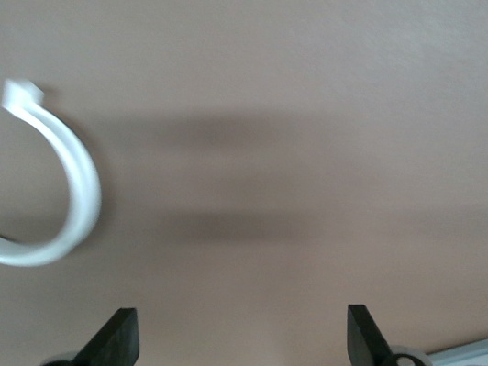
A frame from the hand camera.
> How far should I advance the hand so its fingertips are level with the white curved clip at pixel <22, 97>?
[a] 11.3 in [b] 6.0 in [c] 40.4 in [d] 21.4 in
b
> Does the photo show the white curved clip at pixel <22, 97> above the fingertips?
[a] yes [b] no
a
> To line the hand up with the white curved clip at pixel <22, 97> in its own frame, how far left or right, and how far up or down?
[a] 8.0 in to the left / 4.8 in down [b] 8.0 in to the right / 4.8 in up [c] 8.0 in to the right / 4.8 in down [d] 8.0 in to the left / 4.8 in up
d
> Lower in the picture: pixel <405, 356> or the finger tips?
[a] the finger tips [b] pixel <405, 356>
b
